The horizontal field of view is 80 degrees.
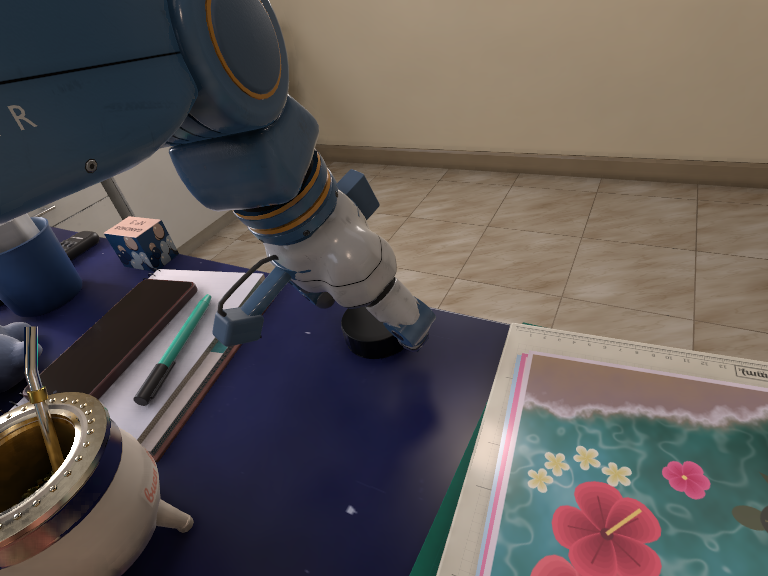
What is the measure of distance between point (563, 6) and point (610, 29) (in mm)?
200

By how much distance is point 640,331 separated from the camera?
4.409ft

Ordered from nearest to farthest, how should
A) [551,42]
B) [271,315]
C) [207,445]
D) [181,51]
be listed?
[181,51], [207,445], [271,315], [551,42]

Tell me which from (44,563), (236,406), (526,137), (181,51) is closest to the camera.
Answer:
(181,51)

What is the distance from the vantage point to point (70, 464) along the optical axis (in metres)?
0.223

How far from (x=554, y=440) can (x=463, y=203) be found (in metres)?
1.916

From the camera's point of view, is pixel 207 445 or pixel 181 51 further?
pixel 207 445

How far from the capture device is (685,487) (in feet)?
0.778

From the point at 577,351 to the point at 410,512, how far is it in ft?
0.516

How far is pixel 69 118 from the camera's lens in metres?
0.125

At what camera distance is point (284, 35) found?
7.889 feet

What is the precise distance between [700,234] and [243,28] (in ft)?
6.236

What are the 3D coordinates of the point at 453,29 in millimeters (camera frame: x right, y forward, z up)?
(305, 2002, 1133)

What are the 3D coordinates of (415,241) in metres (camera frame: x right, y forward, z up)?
(0.132, 1.918, 0.195)

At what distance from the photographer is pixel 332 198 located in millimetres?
263

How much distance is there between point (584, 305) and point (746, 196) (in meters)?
0.940

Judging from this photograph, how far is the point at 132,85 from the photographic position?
143 millimetres

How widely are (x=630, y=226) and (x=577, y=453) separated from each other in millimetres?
1748

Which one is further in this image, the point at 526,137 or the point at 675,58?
the point at 526,137

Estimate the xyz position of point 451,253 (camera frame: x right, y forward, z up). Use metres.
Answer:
(0.267, 1.808, 0.137)

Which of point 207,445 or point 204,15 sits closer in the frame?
point 204,15

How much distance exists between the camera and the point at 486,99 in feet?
6.956

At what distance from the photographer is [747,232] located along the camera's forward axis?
161.9 cm
